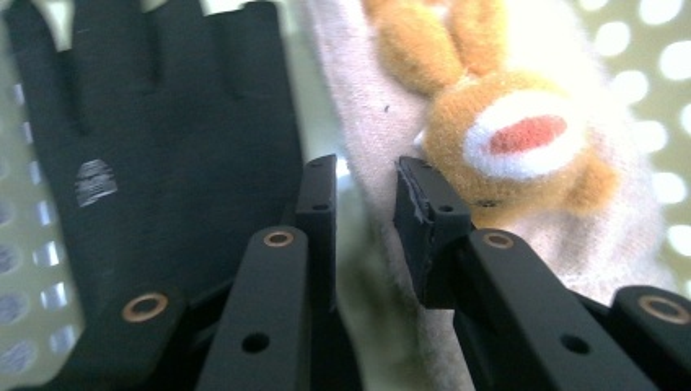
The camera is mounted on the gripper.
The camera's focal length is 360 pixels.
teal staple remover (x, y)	not in the image
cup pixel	not in this picture
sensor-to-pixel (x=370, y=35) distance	10.7 cm
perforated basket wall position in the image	(x=652, y=98)
